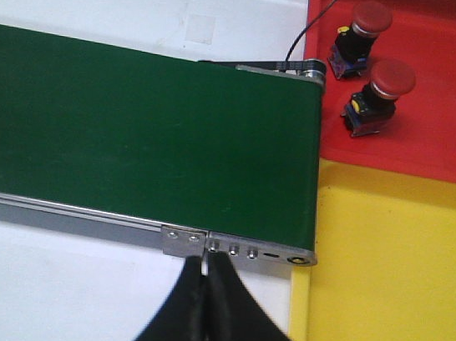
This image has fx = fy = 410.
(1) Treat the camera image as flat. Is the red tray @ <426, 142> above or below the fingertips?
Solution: above
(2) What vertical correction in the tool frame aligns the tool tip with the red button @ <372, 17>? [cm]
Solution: up 7.3
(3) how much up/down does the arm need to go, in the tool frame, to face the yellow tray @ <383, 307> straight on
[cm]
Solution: down 15.3
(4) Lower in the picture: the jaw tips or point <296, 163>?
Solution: the jaw tips
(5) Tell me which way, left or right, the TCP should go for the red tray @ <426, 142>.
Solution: right
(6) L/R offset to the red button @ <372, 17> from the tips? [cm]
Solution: right 15.2
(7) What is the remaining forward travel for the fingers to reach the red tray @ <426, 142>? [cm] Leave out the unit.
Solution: 30.9
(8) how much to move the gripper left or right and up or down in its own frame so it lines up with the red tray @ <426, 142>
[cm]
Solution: right 22.0, then down 4.6
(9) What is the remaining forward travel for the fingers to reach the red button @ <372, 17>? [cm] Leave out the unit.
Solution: 31.8
